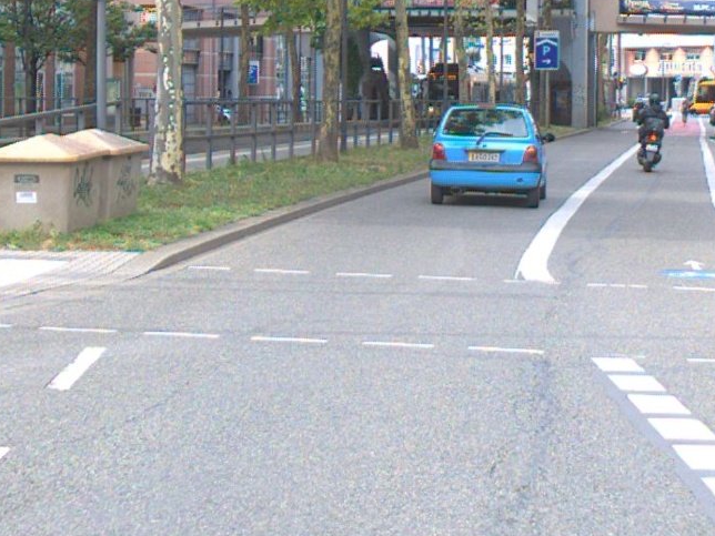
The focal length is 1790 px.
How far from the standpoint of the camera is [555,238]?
19.5 metres

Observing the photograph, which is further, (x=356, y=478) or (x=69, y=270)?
(x=69, y=270)

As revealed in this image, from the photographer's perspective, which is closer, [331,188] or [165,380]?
[165,380]

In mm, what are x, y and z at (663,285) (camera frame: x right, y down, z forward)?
(2530, 143, 14822)

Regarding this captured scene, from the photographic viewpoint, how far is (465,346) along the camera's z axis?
445 inches

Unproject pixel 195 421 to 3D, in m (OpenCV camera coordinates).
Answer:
(-0.76, 0.68, 8.55)

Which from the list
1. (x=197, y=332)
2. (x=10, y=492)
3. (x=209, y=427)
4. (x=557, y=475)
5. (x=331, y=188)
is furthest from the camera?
(x=331, y=188)

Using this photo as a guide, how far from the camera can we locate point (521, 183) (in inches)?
963

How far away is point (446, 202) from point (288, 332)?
525 inches

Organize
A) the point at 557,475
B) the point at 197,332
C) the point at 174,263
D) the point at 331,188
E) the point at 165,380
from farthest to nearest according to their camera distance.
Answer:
the point at 331,188 > the point at 174,263 > the point at 197,332 > the point at 165,380 > the point at 557,475

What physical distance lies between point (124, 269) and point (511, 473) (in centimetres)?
811

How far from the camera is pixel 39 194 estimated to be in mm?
17144

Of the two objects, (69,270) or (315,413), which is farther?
(69,270)

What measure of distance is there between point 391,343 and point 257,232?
8233 millimetres

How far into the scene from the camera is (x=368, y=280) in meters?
15.0

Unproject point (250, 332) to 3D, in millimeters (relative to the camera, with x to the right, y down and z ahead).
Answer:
(-699, 398, 11825)

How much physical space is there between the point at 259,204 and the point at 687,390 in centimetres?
1255

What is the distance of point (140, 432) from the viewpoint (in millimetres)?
8262

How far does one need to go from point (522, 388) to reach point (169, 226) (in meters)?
9.01

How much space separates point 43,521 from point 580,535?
6.33 feet

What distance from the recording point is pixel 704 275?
52.4 feet

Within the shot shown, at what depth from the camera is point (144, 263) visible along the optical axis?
15491mm

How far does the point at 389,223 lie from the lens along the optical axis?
2125 centimetres
